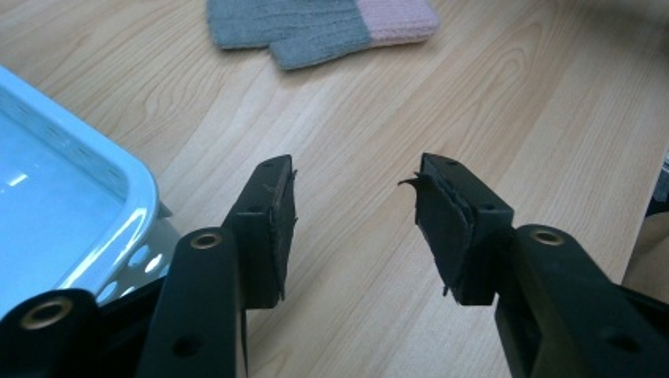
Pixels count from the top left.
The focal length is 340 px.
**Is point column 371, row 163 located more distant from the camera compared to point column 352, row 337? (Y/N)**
Y

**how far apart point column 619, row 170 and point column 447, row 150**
11.5 cm

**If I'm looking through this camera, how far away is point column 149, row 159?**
19.1 cm

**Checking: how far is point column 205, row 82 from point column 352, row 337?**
17.5 cm

